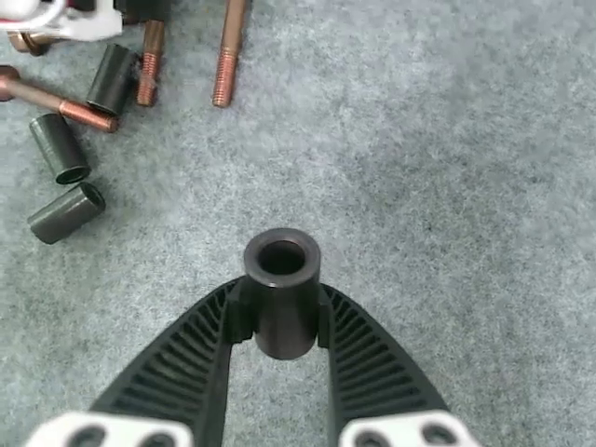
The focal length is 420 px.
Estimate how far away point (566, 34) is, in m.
0.219
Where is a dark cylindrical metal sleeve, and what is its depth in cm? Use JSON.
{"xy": [81, 204], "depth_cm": 21.7}
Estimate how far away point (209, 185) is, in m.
0.228
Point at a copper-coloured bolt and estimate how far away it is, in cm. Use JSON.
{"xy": [13, 88], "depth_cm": 23.0}
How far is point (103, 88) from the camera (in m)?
0.221
